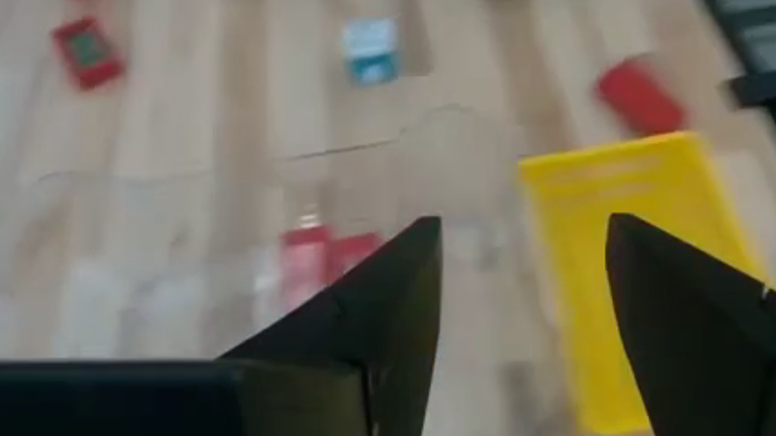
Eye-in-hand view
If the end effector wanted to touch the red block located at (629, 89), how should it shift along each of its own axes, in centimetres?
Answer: 10.2 cm right, 6.1 cm down, 33.2 cm forward
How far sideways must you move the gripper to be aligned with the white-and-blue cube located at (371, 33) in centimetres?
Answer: 9.1 cm left
